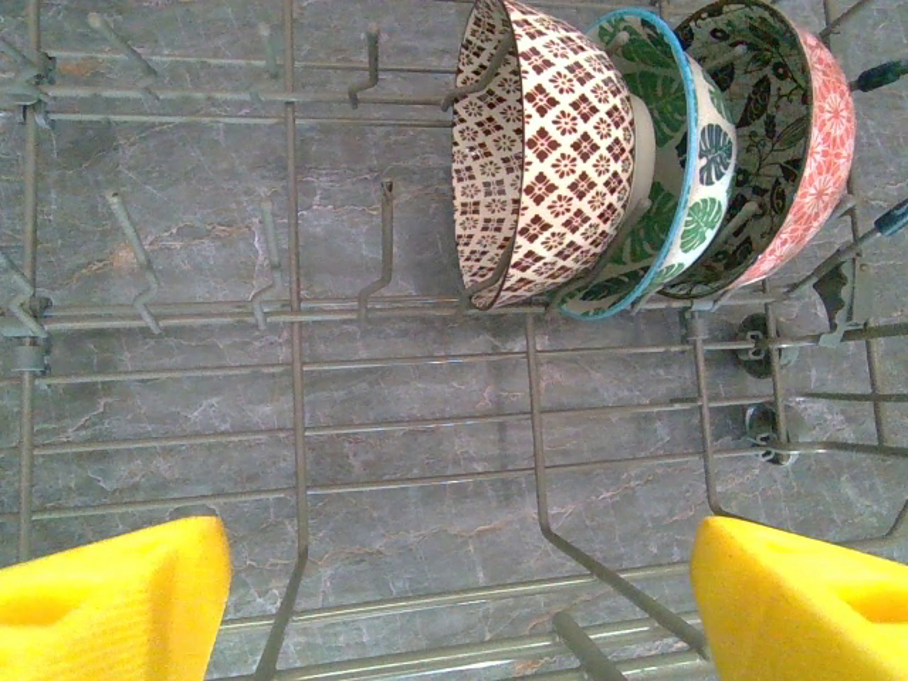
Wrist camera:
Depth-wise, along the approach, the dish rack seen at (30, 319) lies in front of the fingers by 13 cm.
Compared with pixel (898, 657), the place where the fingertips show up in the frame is higher.
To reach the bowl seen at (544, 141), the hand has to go right.
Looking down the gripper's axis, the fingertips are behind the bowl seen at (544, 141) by 10 cm.
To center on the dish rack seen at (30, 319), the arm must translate left.
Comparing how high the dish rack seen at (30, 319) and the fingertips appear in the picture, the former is higher.
